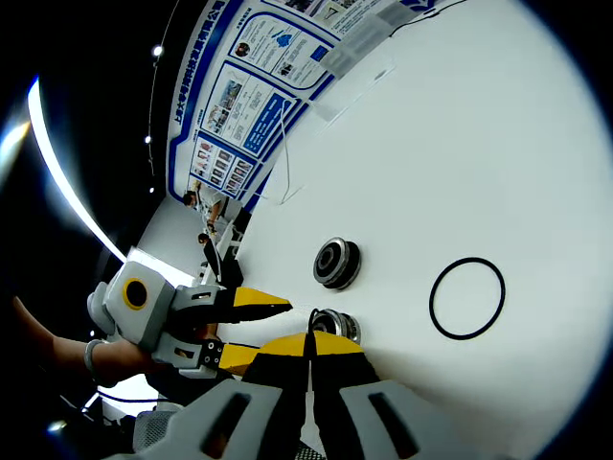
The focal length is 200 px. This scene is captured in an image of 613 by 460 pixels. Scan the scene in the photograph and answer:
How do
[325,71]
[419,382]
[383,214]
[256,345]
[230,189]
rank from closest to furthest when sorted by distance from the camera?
[419,382] → [383,214] → [256,345] → [325,71] → [230,189]

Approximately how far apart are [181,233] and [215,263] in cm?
433.8

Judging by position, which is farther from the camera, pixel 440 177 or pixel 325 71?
pixel 325 71

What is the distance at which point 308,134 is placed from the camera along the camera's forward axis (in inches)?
24.67

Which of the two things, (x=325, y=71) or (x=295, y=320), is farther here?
(x=325, y=71)

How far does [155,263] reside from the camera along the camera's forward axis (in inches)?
135.47

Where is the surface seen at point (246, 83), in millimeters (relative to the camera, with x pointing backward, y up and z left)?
(-1719, 1721, 715)

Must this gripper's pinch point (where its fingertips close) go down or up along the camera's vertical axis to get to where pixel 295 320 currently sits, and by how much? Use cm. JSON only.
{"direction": "down", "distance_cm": 2.5}

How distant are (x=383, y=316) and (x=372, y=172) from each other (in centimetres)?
15.0

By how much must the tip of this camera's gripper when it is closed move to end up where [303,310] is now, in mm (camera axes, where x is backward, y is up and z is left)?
(-71, -12, 11)

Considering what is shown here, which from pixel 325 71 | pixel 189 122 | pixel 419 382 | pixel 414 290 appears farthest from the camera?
pixel 189 122

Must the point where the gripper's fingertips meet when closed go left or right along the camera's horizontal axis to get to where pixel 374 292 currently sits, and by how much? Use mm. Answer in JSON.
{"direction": "right", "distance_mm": 41}

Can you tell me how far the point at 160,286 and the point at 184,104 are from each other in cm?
305.1

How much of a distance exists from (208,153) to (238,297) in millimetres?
3289

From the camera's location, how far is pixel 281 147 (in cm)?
251.1

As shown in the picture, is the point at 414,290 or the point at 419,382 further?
the point at 414,290

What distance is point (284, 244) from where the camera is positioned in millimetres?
325

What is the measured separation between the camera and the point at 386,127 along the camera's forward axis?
21.8 cm

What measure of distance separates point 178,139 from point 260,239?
127.68 inches

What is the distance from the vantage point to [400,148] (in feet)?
0.582

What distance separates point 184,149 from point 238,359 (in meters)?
3.619

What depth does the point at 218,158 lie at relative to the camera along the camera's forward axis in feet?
9.145

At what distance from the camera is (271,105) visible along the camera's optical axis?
197.4 cm

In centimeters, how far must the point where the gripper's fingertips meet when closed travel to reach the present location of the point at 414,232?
9.3

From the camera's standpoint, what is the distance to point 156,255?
3.479 meters

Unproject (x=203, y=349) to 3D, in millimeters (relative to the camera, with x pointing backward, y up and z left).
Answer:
(-123, -86, 82)

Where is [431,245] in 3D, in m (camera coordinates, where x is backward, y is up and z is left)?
(-0.110, -0.005, -0.075)
